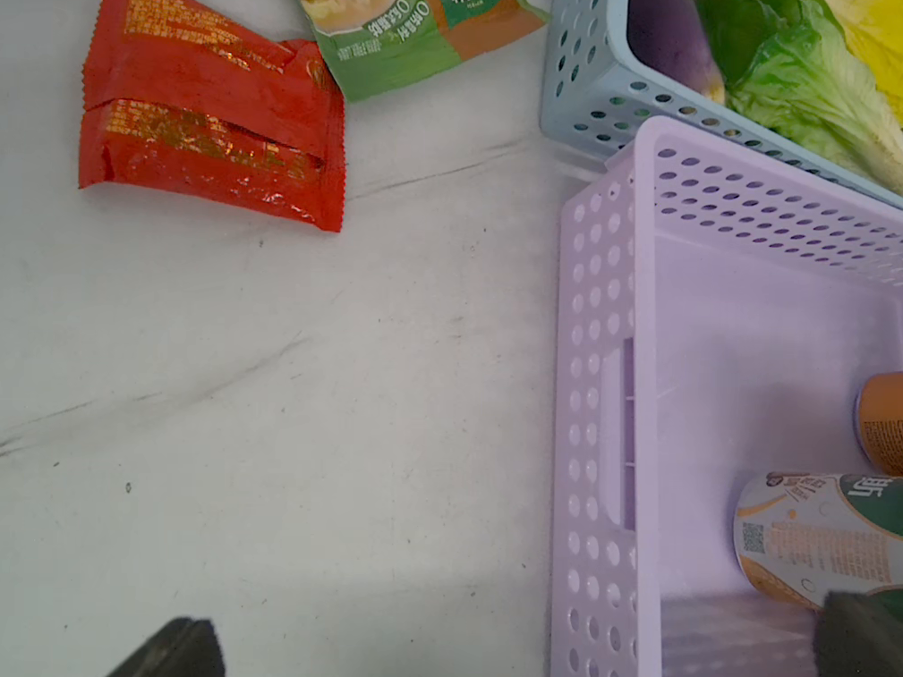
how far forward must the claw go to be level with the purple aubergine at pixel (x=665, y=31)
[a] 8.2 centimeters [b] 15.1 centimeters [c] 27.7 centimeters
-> c
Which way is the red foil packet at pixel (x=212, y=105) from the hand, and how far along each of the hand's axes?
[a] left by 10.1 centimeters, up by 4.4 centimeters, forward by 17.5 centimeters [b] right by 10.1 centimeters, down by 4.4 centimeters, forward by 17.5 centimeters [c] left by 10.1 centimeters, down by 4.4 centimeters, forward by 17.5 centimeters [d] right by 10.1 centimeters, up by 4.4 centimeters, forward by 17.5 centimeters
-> a
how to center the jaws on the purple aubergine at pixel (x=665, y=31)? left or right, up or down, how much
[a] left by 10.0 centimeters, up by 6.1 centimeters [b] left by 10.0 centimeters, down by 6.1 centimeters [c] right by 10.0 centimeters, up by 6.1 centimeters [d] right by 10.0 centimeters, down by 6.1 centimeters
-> c
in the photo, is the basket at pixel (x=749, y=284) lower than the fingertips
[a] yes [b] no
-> b
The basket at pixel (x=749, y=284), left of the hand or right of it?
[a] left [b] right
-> b
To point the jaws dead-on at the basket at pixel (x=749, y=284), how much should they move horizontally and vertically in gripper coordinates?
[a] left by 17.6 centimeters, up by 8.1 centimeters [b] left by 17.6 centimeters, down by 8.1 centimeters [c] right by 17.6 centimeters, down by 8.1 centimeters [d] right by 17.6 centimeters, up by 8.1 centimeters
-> c
